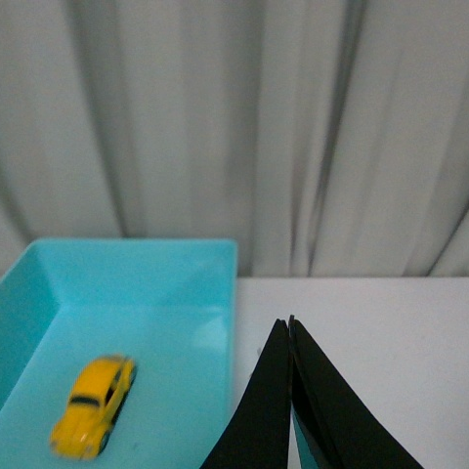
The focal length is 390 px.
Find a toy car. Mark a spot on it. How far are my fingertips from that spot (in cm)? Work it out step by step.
Where the fingertips would meet: pixel (279, 322), depth ~ 10.2 cm
Toy car: pixel (93, 406), depth ~ 34.7 cm
Ahead = object depth - fingertip depth = 34.7 - 10.2 = 24.5 cm
Right of the fingertips ~ -14.5 cm
Down from the fingertips ~ 12.8 cm
Straight-line distance = sqrt(ahead**2 + right**2 + down**2) = sqrt(24.5**2 + (-14.5)**2 + 12.8**2) = 31.2 cm
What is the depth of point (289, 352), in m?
0.083
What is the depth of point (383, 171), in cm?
44.7
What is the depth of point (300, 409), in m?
0.079
